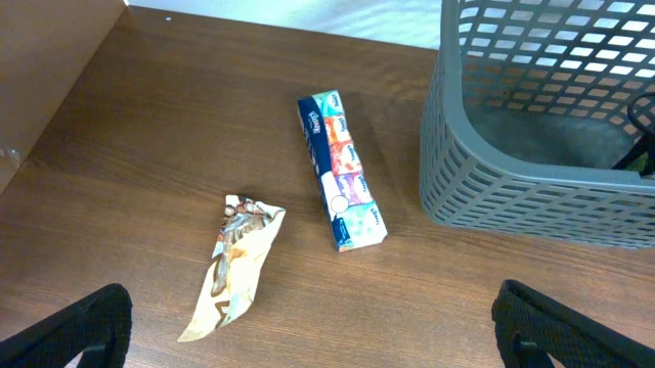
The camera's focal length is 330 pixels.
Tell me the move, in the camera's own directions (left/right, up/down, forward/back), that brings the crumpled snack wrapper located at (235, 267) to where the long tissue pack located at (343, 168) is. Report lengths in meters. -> right: 0.146, up: 0.135, forward: 0.070
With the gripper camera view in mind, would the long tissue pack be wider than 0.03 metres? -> yes
